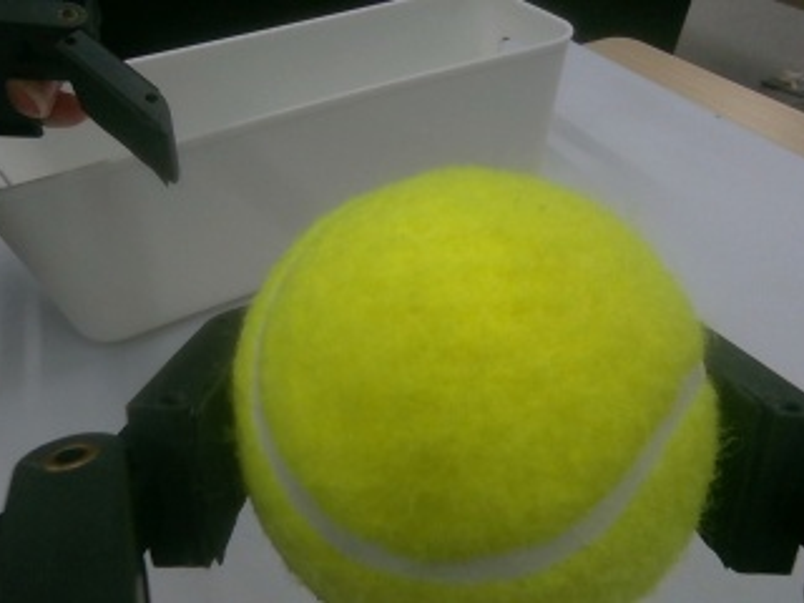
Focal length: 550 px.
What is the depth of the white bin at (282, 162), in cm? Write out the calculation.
Actual span ≈ 26.0 cm
Edge pixels: (11, 245), (570, 33)
Span in pixels = √((570 - 11)² + (245 - 33)²) = 598 px
Distance from the camera = focal length × actual span / span in pixels = 550 × 26.0 / 598 = 23.9 cm
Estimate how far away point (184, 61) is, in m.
0.273
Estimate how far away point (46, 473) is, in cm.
6.0
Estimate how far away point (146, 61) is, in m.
0.266
